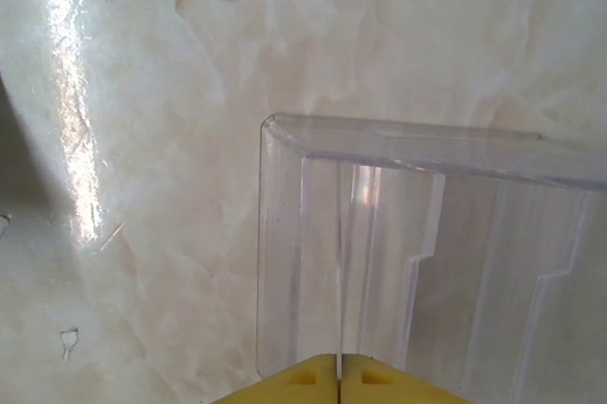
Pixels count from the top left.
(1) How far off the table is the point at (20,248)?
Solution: 0.000 m.
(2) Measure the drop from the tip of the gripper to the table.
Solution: 0.080 m.
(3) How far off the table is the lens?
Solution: 0.158 m.
